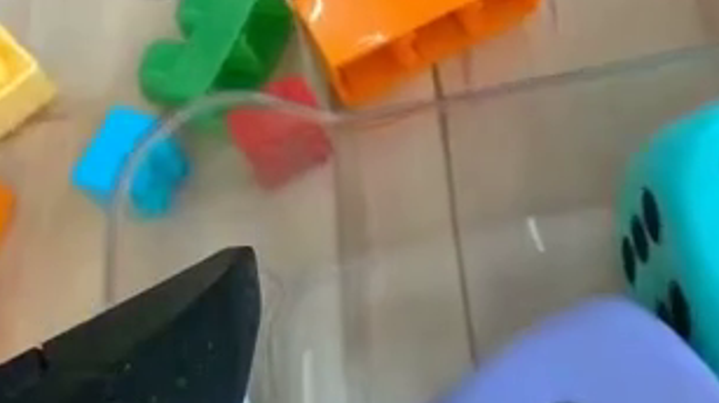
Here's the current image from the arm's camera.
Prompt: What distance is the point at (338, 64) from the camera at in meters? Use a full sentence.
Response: From the look of it, the point at (338, 64) is 0.289 m from the camera.

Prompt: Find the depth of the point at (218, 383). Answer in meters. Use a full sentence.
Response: The point at (218, 383) is at a depth of 0.097 m.

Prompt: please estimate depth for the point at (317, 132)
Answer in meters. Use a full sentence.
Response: The range from the camera to the point at (317, 132) is 0.291 m.

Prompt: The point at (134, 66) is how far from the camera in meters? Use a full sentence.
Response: From the lens, the point at (134, 66) is about 0.337 m away.

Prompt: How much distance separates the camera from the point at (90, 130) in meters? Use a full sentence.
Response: The camera's distance to the point at (90, 130) comes out to 0.327 m.

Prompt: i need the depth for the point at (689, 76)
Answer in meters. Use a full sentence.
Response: Looking through the camera, the point at (689, 76) is about 0.300 m away.

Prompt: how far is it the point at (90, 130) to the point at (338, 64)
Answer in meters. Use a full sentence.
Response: The real-world distance between the point at (90, 130) and the point at (338, 64) is approximately 0.110 m.

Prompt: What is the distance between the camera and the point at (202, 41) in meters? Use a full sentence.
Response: The distance between the lens and the point at (202, 41) is 0.300 m.

